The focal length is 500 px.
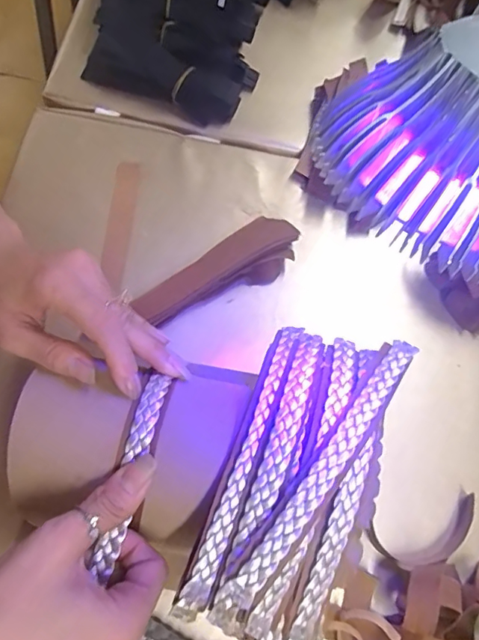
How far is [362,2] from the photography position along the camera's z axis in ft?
1.79

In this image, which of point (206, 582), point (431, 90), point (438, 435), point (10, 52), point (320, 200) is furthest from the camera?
point (10, 52)

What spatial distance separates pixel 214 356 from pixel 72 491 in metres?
0.16

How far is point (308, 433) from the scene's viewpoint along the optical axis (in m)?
0.27

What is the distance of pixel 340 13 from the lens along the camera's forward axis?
0.55 metres

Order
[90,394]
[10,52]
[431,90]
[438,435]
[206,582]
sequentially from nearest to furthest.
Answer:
[431,90] < [206,582] < [90,394] < [438,435] < [10,52]

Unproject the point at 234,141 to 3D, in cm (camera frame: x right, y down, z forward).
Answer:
(-0.6, -16.7, 47.6)

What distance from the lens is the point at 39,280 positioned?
25.7 cm

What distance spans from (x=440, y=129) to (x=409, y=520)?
0.32 metres

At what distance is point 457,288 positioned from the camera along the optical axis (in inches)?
16.30

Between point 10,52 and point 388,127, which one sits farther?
point 10,52

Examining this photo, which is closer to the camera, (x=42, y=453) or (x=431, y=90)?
(x=431, y=90)

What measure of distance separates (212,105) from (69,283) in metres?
0.28

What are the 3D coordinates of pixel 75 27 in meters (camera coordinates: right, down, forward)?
(-0.159, -0.280, 0.482)

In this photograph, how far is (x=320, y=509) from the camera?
9.52 inches

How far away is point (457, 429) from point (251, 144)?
12.18 inches

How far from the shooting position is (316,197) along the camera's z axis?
456mm

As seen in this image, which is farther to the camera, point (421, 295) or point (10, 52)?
point (10, 52)

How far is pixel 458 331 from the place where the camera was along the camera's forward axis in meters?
0.43

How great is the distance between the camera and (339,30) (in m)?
0.54

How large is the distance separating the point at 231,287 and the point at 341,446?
0.645 ft

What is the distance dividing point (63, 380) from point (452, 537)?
0.985ft

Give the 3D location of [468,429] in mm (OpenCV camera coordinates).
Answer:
(182, 88, 405)
